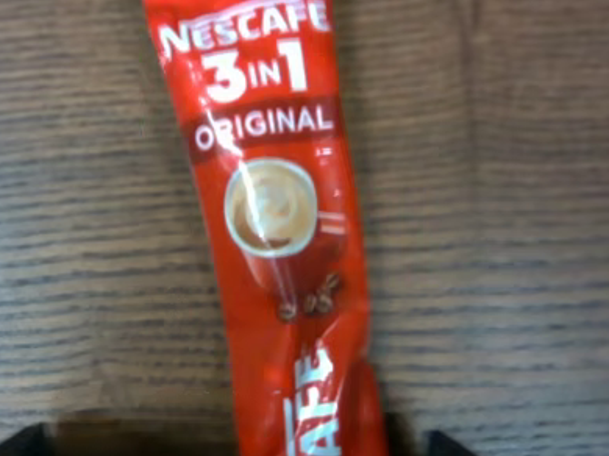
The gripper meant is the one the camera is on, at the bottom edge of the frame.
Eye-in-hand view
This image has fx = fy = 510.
Operator: wrist camera: gripper needs up or down to point at the red stick pack?
Robot: up
Operator: Report the distance the red stick pack lies ahead of the fingertips along the gripper's heading. Measure in inches.
Robot: 0.9
